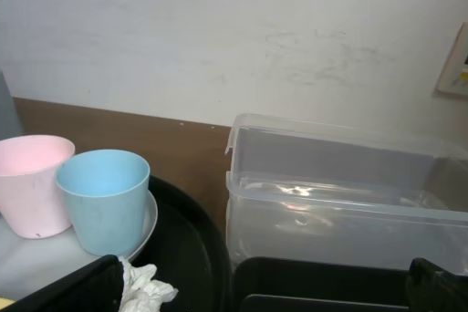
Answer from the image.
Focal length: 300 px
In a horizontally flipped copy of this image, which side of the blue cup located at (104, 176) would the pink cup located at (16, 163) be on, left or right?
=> Right.
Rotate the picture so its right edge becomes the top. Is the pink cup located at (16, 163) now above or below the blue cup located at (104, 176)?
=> Below.
